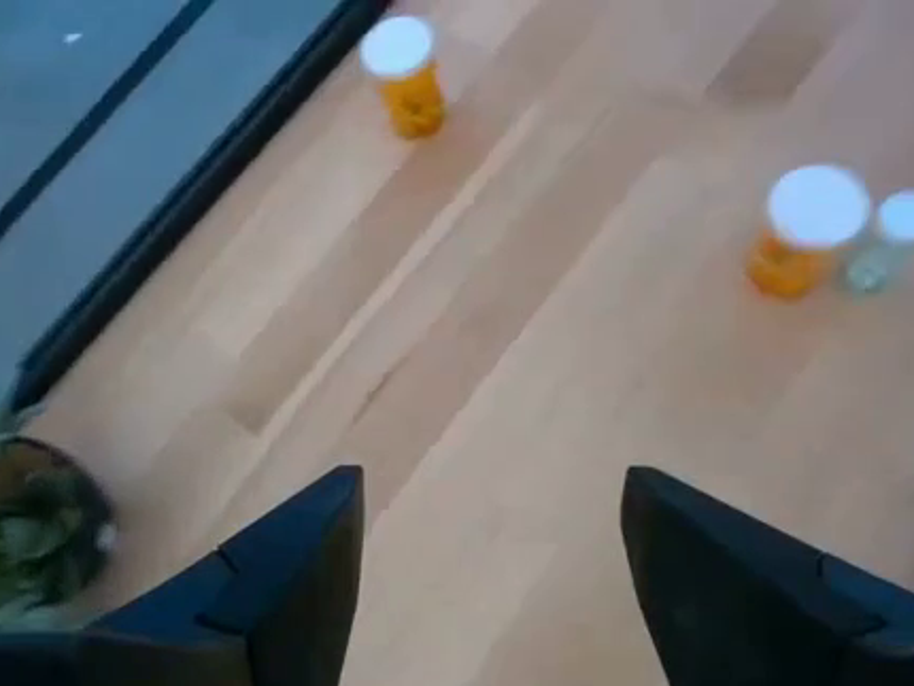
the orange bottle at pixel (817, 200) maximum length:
3 inches
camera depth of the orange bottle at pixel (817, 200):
13 inches
